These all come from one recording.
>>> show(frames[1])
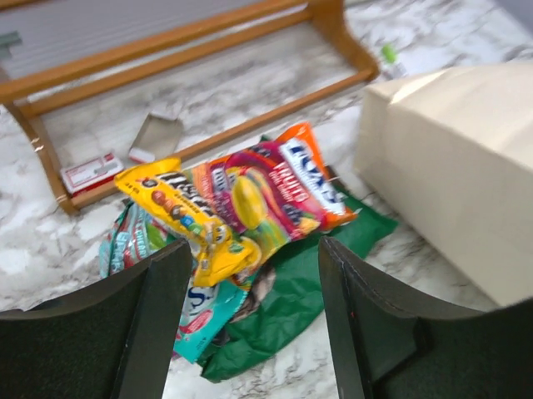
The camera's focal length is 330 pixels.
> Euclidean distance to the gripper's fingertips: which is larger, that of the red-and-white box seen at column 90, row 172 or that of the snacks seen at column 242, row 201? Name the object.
The red-and-white box
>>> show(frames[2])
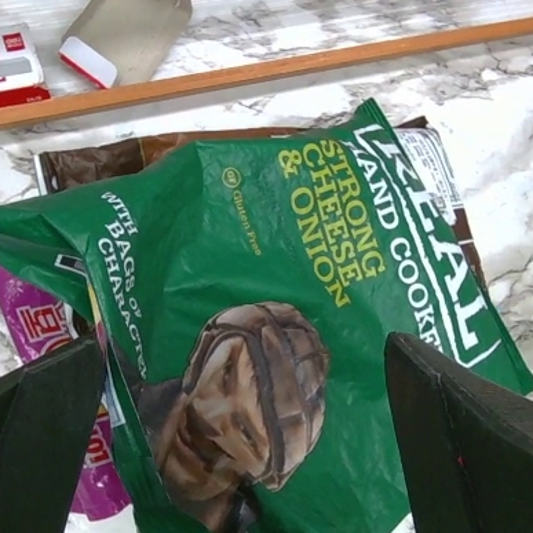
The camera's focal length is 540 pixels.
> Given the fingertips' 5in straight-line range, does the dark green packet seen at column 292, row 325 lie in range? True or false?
True
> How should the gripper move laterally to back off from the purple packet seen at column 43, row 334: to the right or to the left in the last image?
Right
